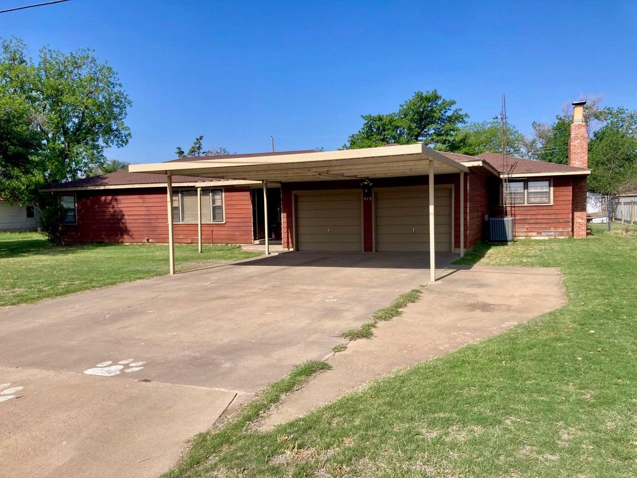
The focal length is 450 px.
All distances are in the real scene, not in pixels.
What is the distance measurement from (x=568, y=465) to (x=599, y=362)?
1793 millimetres

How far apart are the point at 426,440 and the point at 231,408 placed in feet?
4.78

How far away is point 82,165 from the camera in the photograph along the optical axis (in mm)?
26641

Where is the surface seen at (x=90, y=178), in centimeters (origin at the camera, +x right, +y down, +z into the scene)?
(-1062, -282, 2111)

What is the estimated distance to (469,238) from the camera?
42.4ft

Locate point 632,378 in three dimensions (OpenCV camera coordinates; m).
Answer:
(2.40, 1.07, 3.46)

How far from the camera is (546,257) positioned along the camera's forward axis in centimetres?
1098

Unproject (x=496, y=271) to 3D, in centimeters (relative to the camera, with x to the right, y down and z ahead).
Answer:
(367, 68, 931)

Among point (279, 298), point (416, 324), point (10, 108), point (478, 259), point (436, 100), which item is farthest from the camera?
point (436, 100)

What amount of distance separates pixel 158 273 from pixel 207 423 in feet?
25.8

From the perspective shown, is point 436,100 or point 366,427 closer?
point 366,427

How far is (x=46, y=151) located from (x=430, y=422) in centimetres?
2608

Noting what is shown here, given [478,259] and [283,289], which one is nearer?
[283,289]

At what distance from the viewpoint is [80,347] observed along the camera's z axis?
5.07 m

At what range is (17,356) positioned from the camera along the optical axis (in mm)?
4777

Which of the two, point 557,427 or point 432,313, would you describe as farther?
point 432,313

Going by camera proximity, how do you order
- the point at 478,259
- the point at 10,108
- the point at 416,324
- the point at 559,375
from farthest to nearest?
the point at 10,108
the point at 478,259
the point at 416,324
the point at 559,375

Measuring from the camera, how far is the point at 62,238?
64.1 ft

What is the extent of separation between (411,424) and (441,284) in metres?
5.48

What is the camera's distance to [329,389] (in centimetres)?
364

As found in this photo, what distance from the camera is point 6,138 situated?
16.3 metres

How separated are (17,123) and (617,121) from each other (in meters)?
48.9

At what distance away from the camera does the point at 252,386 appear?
3.80 meters
